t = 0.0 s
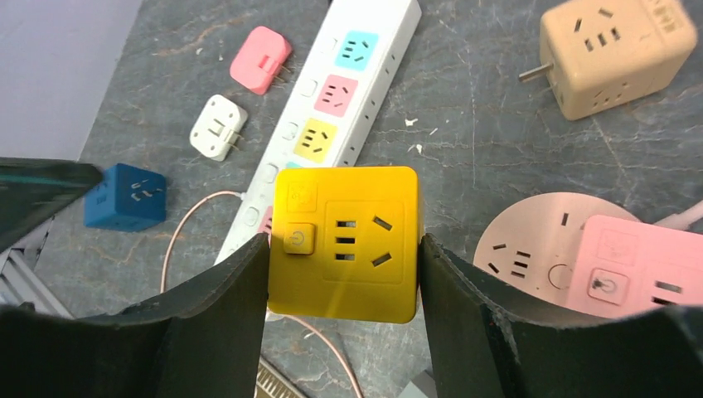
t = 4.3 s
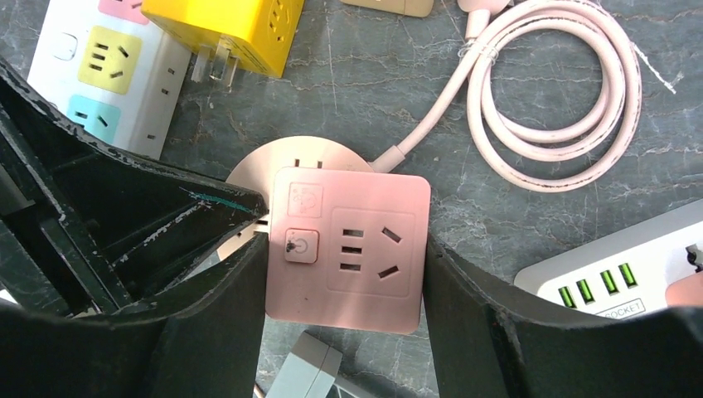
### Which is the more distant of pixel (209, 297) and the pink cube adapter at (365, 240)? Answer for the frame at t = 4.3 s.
The pink cube adapter at (365, 240).

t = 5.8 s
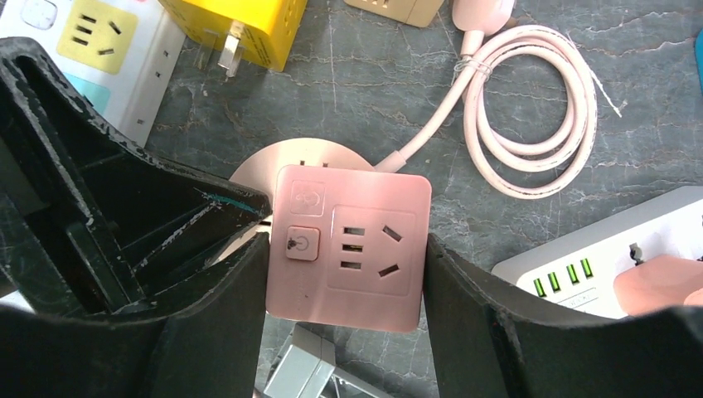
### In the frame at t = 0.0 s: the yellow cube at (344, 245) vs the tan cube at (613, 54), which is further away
The tan cube.

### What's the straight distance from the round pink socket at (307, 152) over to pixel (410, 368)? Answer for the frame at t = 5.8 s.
15.4 cm.

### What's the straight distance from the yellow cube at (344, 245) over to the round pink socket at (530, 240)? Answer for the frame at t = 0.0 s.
13.9 cm.

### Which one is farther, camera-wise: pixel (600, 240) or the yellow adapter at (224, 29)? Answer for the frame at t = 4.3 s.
Pixel (600, 240).

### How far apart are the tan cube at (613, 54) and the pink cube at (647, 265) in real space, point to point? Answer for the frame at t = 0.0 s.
11.7 cm.

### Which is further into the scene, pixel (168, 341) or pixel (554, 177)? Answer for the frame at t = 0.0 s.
Pixel (554, 177).

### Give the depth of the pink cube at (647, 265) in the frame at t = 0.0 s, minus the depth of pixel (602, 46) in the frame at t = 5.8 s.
-9.8 cm.

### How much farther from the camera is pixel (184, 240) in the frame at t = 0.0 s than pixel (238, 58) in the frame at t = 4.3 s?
19.3 cm.

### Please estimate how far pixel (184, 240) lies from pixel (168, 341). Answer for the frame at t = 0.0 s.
36.8 cm.

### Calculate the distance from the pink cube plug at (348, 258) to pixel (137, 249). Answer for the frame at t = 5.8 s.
8.0 cm.

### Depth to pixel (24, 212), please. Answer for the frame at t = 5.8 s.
10.3 cm.

